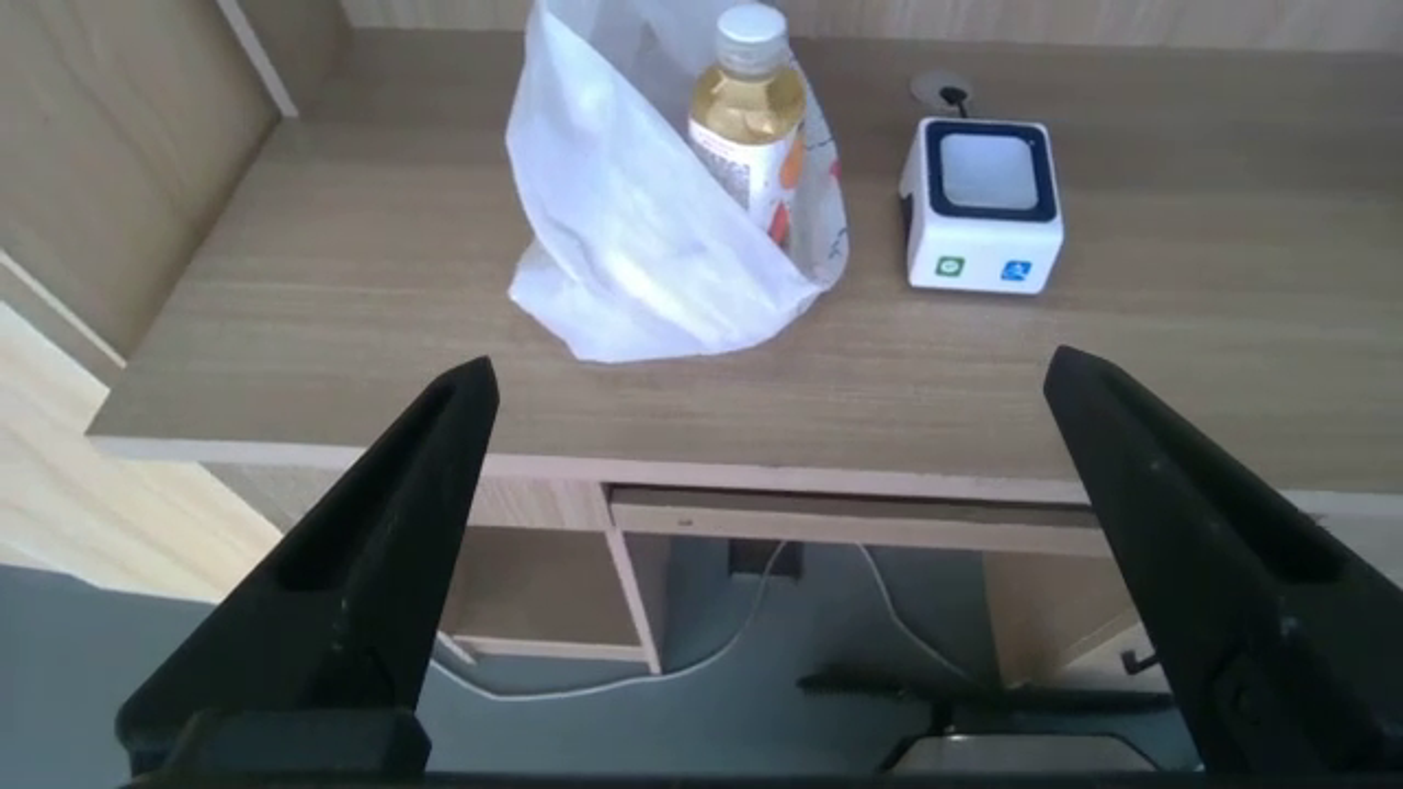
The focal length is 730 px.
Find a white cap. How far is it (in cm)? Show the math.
Position in the image: (757, 55)
Edge pixels: (717, 39), (785, 39)
Apparent size = 785 - 717 = 68 px
Actual size: about 3.7 cm
Depth = focal length * actual size / apparent size = 730 * 3.7 / 68 = 39.7 cm
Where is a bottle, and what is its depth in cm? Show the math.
Position in the image: (748, 97)
Edge pixels: (689, 122), (801, 127)
Apparent size = sqrt((801 - 689)^2 + (127 - 122)^2) = 112 px
Actual size: about 6.7 cm
Depth = focal length * actual size / apparent size = 730 * 6.7 / 112 = 43.7 cm
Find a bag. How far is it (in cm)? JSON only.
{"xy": [654, 281], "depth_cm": 44.6}
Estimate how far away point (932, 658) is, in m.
1.091
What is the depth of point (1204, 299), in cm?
52.6
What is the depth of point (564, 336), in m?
0.471
